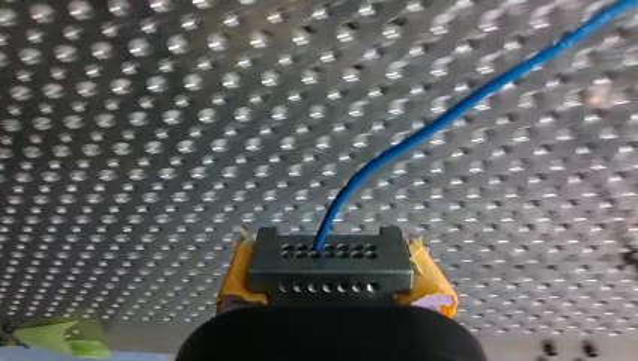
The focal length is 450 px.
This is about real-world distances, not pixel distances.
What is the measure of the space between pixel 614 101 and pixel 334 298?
0.176m

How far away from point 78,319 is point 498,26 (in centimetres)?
42.8

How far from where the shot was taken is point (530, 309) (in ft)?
1.082

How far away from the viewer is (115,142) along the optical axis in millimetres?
262

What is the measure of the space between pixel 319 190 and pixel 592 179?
0.147 meters

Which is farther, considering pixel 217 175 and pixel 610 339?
pixel 610 339

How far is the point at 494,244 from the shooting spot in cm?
28.5

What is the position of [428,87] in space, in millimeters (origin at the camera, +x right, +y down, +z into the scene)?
(50, -50, 214)

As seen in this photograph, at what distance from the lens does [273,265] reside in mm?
111

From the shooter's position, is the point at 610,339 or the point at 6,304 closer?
the point at 610,339

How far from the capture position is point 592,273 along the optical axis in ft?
0.963

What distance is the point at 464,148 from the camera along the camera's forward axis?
23.6cm

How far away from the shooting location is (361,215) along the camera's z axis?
0.281m

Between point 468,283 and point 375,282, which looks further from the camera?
point 468,283

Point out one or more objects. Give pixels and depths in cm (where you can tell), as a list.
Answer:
- black connector block (331,256): 11.5 cm
- blue cable (453,113)

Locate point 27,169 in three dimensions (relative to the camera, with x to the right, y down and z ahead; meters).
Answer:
(-0.185, -0.015, 0.287)

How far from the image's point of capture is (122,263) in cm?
35.1

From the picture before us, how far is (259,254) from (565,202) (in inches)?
8.11
